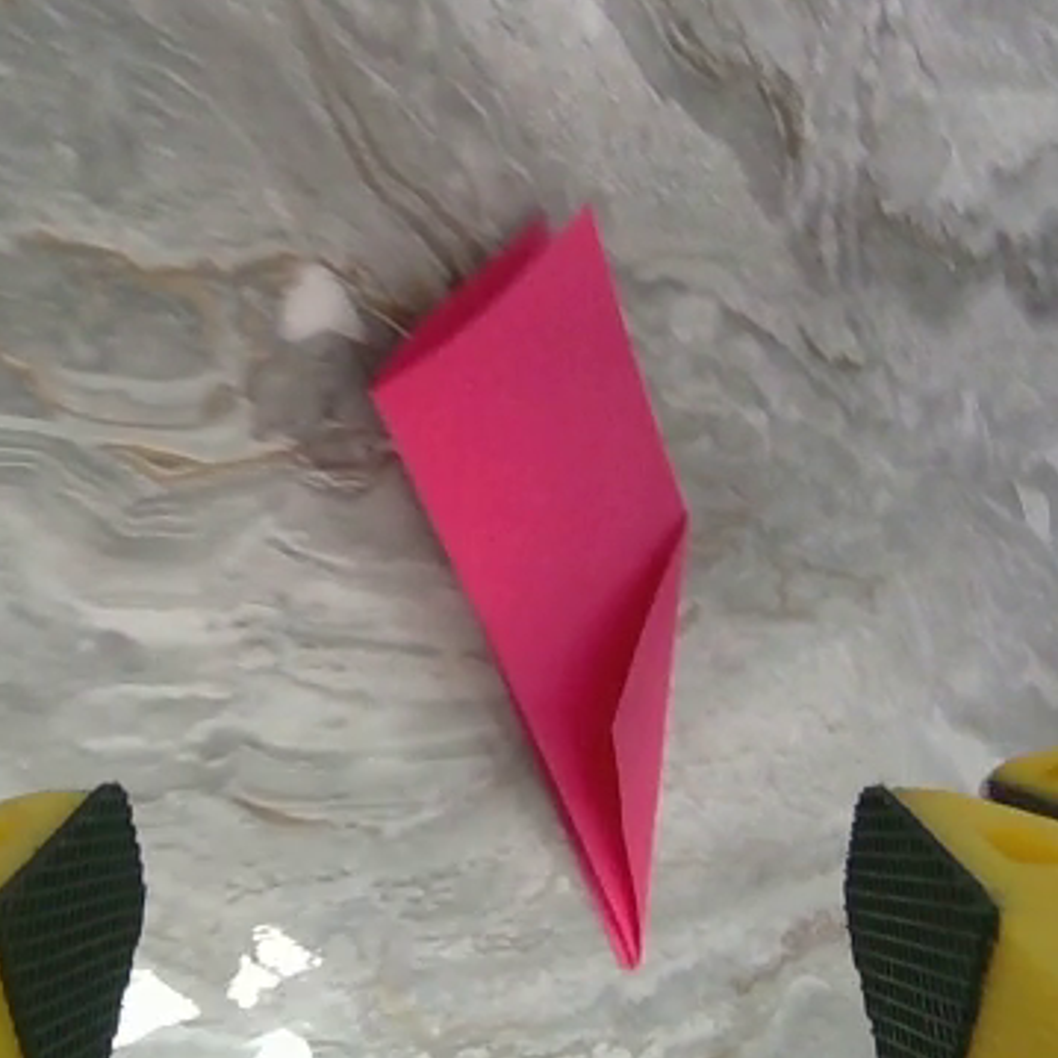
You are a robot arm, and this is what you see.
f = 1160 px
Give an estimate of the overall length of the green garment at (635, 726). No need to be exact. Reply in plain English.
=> This photo doesn't show any green garment.
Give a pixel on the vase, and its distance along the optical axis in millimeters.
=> This image doesn't seem to have a vase in it.
paper visible?
=> Yes.
